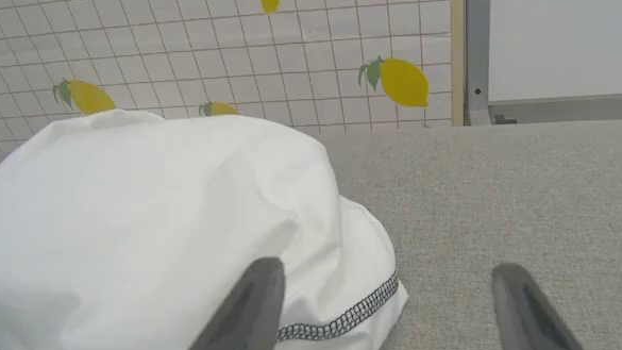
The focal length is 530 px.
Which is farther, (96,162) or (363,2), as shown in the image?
(363,2)

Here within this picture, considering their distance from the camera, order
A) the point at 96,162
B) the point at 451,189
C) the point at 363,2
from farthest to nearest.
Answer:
the point at 363,2 > the point at 451,189 > the point at 96,162

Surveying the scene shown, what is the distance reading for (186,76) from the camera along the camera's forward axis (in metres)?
0.992

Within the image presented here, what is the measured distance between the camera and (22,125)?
1125 millimetres

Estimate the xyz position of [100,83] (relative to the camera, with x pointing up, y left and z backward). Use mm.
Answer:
(165, 383, -1039)

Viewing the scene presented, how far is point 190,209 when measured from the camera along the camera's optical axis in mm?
240

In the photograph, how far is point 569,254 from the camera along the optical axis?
260 millimetres

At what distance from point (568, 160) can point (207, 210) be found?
9.72 inches

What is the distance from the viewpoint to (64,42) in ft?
3.305

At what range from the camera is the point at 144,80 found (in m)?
1.014

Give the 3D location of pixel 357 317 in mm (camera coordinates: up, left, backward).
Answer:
(-59, -20, -212)

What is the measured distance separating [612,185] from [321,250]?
20.5 cm

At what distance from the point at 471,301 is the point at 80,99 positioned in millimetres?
989

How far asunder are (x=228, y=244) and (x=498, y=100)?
38.16 inches

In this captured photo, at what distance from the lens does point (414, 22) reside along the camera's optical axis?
852 millimetres

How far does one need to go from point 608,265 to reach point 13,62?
1.089 m

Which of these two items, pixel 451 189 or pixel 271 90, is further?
pixel 271 90

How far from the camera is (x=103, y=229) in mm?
233

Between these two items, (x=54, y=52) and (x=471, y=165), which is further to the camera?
(x=54, y=52)

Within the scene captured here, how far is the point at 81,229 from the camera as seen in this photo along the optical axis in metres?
0.232

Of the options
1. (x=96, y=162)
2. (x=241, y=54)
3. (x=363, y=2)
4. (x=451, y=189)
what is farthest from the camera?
(x=241, y=54)

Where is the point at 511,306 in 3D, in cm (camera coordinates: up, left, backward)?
(-2.4, -3.7, -9.3)

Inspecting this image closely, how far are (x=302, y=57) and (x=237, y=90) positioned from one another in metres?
0.139
